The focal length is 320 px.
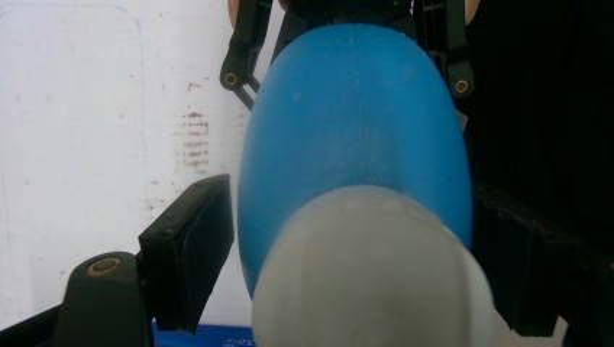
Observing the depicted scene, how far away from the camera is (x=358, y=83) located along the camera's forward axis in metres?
0.08

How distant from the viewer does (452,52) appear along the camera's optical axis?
0.13 m

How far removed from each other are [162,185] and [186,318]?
33.5 centimetres

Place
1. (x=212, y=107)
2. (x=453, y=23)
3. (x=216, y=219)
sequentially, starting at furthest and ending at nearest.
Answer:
(x=212, y=107)
(x=453, y=23)
(x=216, y=219)

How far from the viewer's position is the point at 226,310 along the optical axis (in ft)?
1.29

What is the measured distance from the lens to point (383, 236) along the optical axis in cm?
6.1

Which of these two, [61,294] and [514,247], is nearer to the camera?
[514,247]

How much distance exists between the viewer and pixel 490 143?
0.43 meters

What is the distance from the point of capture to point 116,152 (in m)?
0.37

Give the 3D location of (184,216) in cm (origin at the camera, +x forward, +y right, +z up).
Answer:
(7.8, -3.1, -1.1)

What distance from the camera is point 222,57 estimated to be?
1.161 feet

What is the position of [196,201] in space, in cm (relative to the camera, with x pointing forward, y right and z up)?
(8.6, -3.0, -0.8)

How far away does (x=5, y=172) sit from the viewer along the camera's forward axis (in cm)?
38.2

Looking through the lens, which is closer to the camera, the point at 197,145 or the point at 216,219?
the point at 216,219

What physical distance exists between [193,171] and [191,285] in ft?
1.04

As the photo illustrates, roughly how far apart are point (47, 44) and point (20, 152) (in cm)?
13.4

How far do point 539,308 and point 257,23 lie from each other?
13.1cm
